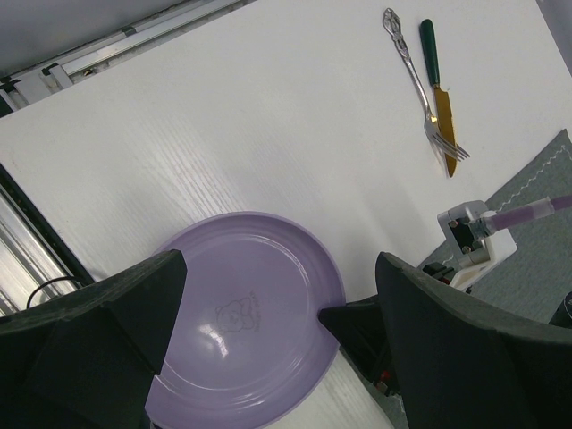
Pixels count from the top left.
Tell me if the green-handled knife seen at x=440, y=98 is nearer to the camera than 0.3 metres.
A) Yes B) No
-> B
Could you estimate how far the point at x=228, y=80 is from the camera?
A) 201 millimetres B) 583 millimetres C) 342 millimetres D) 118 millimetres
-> C
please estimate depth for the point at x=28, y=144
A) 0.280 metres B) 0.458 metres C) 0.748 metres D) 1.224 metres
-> A
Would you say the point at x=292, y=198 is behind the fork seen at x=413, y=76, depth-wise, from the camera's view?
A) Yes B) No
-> B
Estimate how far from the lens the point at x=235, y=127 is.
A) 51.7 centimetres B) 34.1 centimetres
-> B
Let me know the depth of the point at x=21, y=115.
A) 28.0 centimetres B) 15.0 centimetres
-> A
